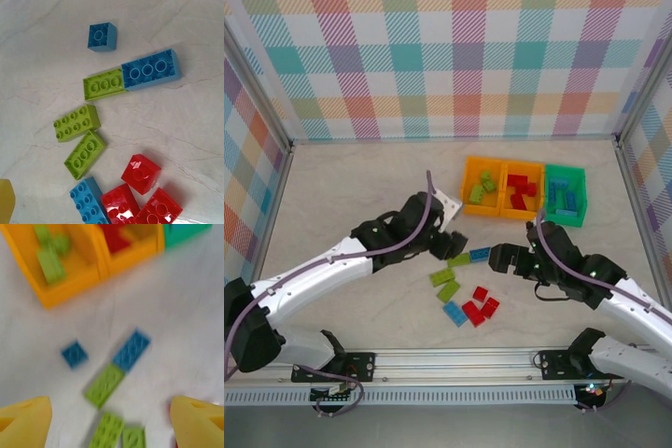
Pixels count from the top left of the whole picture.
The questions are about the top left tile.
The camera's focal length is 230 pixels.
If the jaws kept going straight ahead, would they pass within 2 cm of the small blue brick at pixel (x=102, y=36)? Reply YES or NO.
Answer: NO
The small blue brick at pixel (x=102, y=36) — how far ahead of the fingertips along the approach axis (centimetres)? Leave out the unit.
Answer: 23.2
